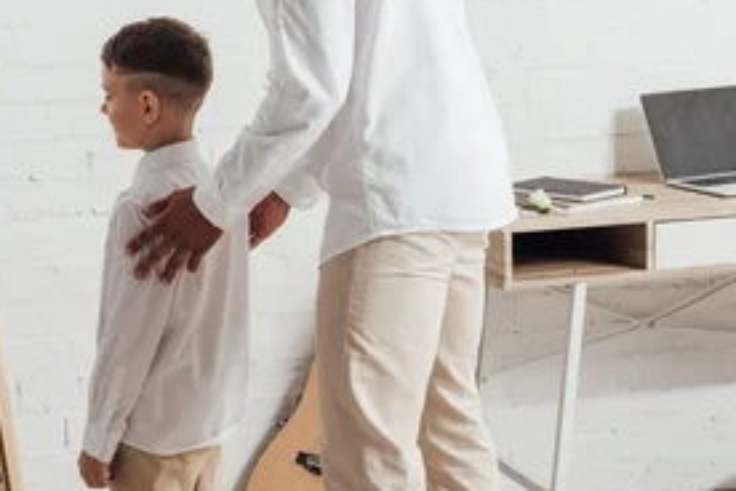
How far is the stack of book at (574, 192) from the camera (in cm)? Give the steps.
Opposite edges: (515, 197), (626, 187)
Actual span: about 19.3 cm
Span in pixels = sqrt((626 - 515)^2 + (197 - 187)^2) = 111 px
Focal length: about 1760 px
Distance from the camera = focal length * actual span / span in pixels = 1760 * 19.3 / 111 = 306.0 cm
